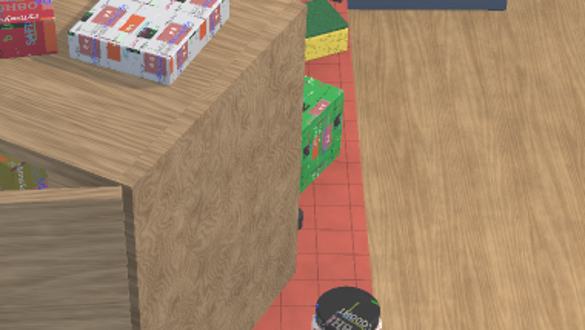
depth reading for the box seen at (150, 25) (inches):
43.6
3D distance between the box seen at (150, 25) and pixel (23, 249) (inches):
8.6
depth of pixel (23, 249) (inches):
39.5
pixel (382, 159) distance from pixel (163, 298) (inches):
69.9
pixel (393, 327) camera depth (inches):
97.4
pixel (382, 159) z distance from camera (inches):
112.2
